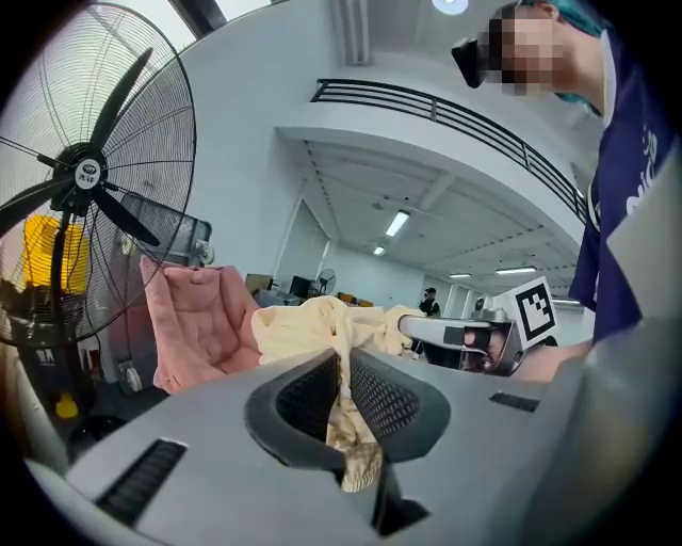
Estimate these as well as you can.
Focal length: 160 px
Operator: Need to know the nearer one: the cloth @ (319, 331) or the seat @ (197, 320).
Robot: The cloth
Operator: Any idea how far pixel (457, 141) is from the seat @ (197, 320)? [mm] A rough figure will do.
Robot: 2580 mm
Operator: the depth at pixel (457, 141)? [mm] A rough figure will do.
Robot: 1174 mm
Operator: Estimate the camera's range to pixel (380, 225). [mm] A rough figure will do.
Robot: 4113 mm
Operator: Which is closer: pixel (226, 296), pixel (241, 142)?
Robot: Pixel (226, 296)
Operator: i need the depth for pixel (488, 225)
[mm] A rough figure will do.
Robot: 2275 mm
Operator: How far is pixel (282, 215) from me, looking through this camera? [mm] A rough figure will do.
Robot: 2349 mm
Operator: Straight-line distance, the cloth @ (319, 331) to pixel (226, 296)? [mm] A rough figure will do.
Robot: 1054 mm
